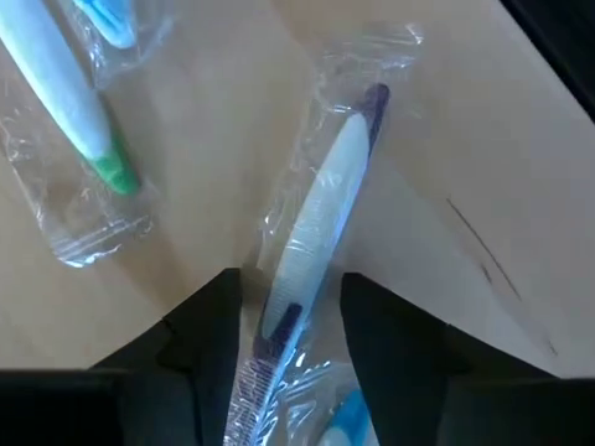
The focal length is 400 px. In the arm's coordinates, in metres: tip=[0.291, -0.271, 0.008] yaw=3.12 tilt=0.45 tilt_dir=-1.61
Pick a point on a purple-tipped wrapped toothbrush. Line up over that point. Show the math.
Purple-tipped wrapped toothbrush: at (317, 236)
Spot straight below the gripper: (292, 296)
Offset right in the picture ≈ 0.006 m
Offset up in the picture ≈ 0.015 m
Picture right, in the arm's axes = (cos(yaw), sin(yaw)) = (cos(3.12), sin(3.12)) = (-1.000, 0.022)
Picture up, in the arm's axes = (-sin(yaw), cos(yaw)) = (-0.022, -1.000)
Move = offset right × picture right + offset up × picture up = 0.006 × (-1.000, 0.022) + 0.015 × (-0.022, -1.000) = (-0.006, -0.015) m
Target = tip + move = (0.291, -0.271) + (-0.006, -0.015) = (0.285, -0.286) m
Length of the move = √((-0.006)² + (-0.015)²) = 0.016 m
Lined up before the move (within 0.02 m)? 0.016 < 0.02, so yes
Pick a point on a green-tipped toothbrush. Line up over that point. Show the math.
Green-tipped toothbrush: at (53, 92)
Spot straight below the gripper: (292, 296)
Offset right in the picture ≈ -0.059 m
Offset up in the picture ≈ 0.050 m
Picture right, in the arm's axes = (cos(yaw), sin(yaw)) = (cos(3.12), sin(3.12)) = (-1.000, 0.022)
Picture up, in the arm's axes = (-sin(yaw), cos(yaw)) = (-0.022, -1.000)
Move = offset right × picture right + offset up × picture up = -0.059 × (-1.000, 0.022) + 0.050 × (-0.022, -1.000) = (0.058, -0.051) m
Target = tip + move = (0.291, -0.271) + (0.058, -0.051) = (0.349, -0.322) m
Length of the move = √(0.058² + (-0.051)²) = 0.077 m
Lined up before the move (within 0.02 m)? 0.077 ≥ 0.02, so no
